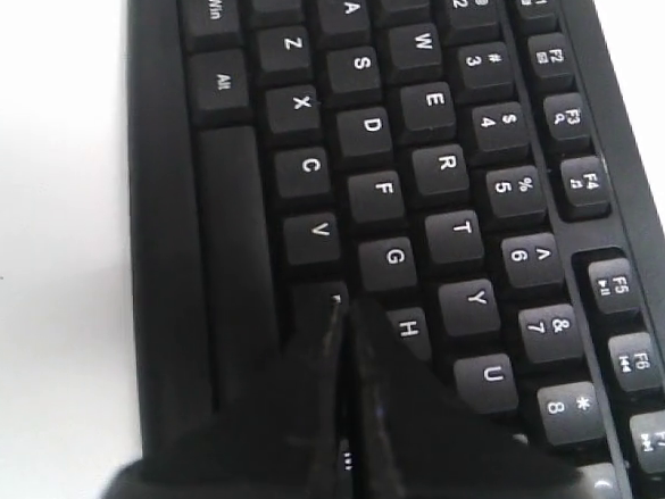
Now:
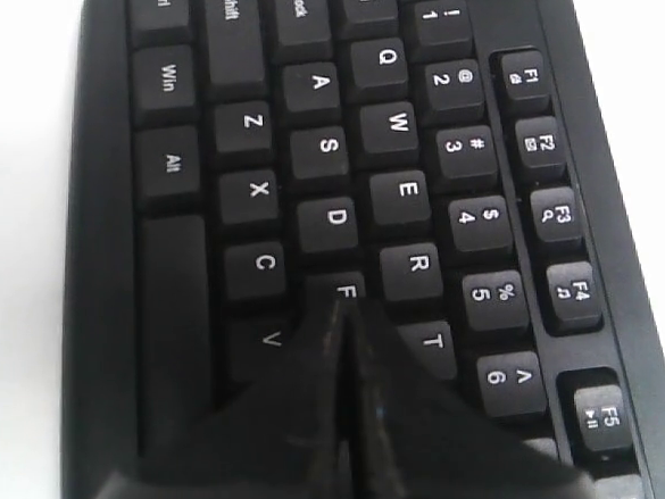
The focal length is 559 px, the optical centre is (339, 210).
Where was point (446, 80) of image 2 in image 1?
[464, 3]
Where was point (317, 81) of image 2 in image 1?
[348, 7]
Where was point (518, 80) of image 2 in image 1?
[529, 2]
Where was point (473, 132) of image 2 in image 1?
[490, 48]
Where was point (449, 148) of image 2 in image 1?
[469, 63]
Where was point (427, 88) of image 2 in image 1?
[448, 11]
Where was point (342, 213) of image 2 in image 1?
[377, 121]
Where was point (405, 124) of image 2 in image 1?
[429, 43]
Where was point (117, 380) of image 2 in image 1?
[185, 269]
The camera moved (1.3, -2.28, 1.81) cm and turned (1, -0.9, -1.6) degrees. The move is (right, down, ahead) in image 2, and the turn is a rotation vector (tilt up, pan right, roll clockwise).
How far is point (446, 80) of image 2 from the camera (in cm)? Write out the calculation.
Same point in image 1: (464, 3)
Lens distortion: small
Corrected for the turn = (464, 3) rotated by (-1, 0.9, 1.6) degrees = (478, 17)
Disparity in y = 17 - 80 = -63 px
Pixels from centre = 17 - 210 = -193 px
Depth = (focal length × move down - pixels from centre × move ahead) / disparity = (559 × (-2.28) - (-193) × 1.81) / (-63) = (-1274.52 - (-349.33)) / (-63) = -925.19 / (-63) = 14.7 cm
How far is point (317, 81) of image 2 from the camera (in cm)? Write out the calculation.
Same point in image 1: (348, 7)
Lens distortion: small
Corrected for the turn = (348, 7) rotated by (-1, 0.9, 1.6) degrees = (362, 18)
Disparity in y = 18 - 81 = -63 px
Pixels from centre = 18 - 210 = -192 px
Depth = (focal length × move down - pixels from centre × move ahead) / disparity = (559 × (-2.28) - (-192) × 1.81) / (-63) = (-1274.52 - (-347.52)) / (-63) = -927 / (-63) = 14.7 cm
